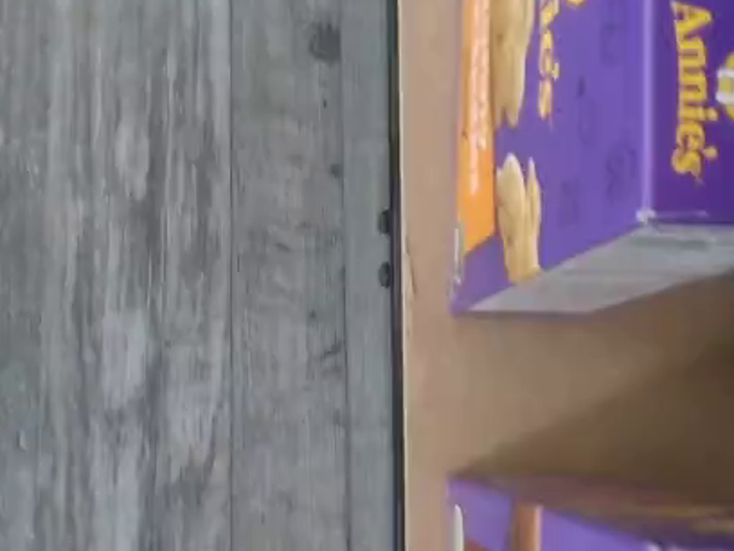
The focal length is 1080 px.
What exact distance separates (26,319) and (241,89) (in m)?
0.129

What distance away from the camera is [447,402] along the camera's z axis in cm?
38.2

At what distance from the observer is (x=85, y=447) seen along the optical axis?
433mm

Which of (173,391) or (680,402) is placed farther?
(173,391)

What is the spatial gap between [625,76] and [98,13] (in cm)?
31.0

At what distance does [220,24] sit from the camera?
18.10 inches

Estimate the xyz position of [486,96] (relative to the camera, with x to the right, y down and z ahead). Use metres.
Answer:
(0.035, -0.052, 0.317)

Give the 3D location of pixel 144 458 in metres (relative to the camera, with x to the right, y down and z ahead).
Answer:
(-0.089, 0.073, 0.435)

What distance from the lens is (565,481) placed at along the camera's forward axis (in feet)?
1.110

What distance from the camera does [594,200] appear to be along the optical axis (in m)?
0.215

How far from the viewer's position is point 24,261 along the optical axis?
439 millimetres

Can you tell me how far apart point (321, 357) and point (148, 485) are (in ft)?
0.278

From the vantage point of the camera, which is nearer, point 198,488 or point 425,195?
point 425,195

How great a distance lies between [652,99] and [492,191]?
0.120 metres

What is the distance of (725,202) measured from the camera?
0.615ft

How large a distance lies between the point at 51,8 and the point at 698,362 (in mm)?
295

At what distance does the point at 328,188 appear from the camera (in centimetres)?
45.6

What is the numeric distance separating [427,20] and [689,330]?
147mm

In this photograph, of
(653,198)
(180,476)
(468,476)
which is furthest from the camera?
(180,476)

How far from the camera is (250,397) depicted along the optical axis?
1.450 ft

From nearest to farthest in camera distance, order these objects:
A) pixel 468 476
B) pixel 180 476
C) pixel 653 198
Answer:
pixel 653 198 < pixel 468 476 < pixel 180 476

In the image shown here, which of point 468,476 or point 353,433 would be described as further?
point 353,433

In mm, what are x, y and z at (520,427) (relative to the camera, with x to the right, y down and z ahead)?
(54, 53, 382)
